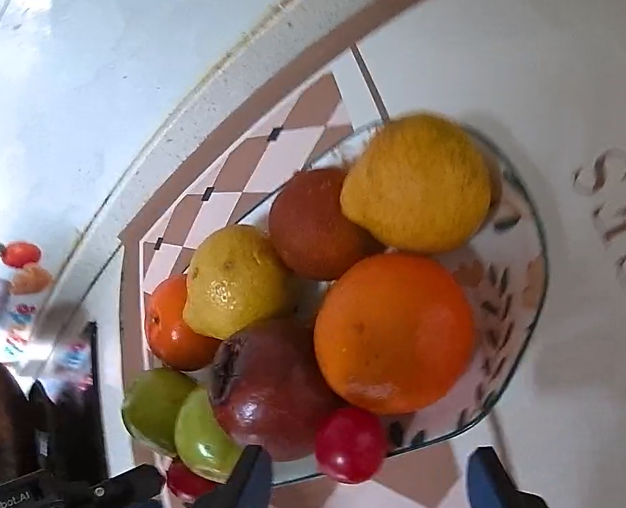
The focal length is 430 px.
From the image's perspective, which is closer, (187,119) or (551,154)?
(551,154)

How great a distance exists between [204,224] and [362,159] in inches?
8.85

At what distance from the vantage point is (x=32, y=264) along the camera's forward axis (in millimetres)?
485

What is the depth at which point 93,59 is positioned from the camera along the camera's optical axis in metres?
0.294

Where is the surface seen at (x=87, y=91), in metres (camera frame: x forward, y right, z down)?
(0.318, -0.197, -0.150)

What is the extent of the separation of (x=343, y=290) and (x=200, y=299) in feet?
0.281

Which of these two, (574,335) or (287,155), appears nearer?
(574,335)

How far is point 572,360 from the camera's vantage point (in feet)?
0.487

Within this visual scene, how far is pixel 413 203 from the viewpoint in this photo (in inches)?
5.92

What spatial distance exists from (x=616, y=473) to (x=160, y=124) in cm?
42.5

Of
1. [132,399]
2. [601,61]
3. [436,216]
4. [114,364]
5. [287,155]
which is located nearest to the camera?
[436,216]

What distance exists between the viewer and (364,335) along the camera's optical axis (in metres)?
0.151

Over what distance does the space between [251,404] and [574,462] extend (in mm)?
138

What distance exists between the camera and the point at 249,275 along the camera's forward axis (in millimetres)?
206

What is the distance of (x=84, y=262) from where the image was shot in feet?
1.629

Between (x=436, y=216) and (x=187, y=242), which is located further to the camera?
(x=187, y=242)

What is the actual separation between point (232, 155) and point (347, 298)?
0.782 ft

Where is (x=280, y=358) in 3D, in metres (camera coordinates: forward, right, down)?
(0.173, -0.014, 0.043)

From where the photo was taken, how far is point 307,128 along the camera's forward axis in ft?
0.991

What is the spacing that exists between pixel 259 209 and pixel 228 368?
4.41 inches

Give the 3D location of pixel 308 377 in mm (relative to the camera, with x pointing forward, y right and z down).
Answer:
(171, -2, 50)

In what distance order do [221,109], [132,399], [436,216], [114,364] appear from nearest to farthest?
1. [436,216]
2. [132,399]
3. [221,109]
4. [114,364]

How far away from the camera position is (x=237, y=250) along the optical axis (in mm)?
211
